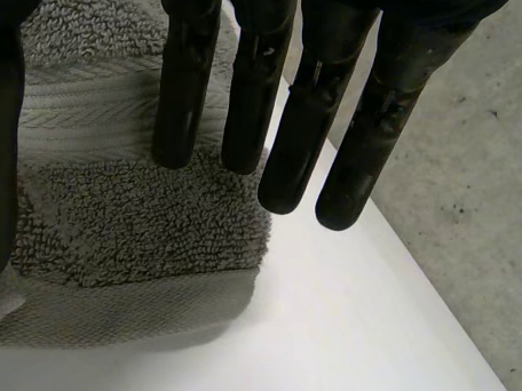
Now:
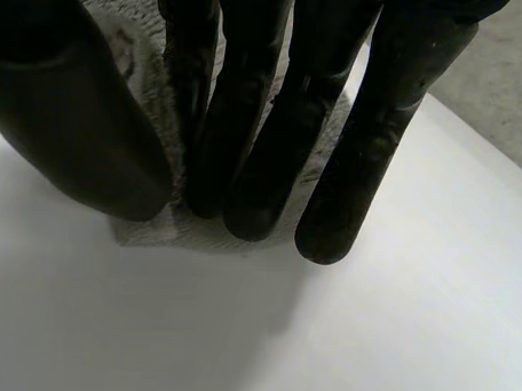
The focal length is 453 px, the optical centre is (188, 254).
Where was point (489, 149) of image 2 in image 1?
[404, 254]
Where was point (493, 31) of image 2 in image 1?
[427, 151]
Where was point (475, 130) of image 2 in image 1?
[396, 234]
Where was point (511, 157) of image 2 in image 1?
[421, 265]
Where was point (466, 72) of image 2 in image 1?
[398, 180]
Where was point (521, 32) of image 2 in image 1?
[447, 159]
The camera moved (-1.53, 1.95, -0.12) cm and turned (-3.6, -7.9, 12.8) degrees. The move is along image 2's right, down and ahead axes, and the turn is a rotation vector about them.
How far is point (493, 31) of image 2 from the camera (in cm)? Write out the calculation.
Match in image 1: (427, 151)
Lens distortion: too large to triangulate
Depth ≈ 51.0 cm
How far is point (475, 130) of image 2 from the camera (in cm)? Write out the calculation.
Match in image 1: (396, 234)
Lens distortion: small
Corrected for the turn = (396, 234) rotated by (3.6, 7.9, -12.8) degrees = (465, 146)
Parallax in y = 146 - 130 = 16 px
Pixels from centre = 146 - 254 = -108 px
Depth = (focal length × move down - pixels from centre × move ahead) / parallax = (453 × 1.95 - (-108) × (-0.12)) / 16 = (883.35 - 12.96) / 16 = 870.39 / 16 = 54.4 cm
